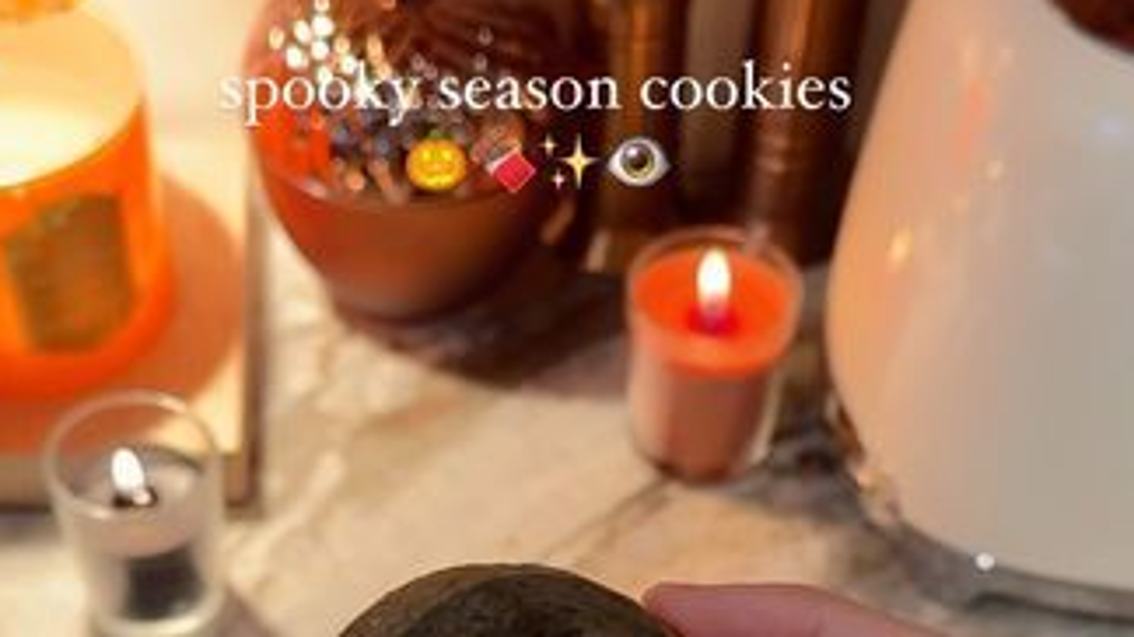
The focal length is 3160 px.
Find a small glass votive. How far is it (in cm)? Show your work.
Location: (708, 348)
Edge pixels: (694, 481), (722, 229)
Size in pixels = sqrt((722 - 694)^2 + (481 - 229)^2) = 254 px
Real size ≈ 8.0 cm
Distance = focal length * real size / size in pixels = 3160 * 8.0 / 254 = 99.5 cm
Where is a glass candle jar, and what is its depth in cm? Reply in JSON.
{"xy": [141, 512], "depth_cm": 94.2}
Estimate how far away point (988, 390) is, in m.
0.918
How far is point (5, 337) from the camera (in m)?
0.997
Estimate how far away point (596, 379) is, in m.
1.046
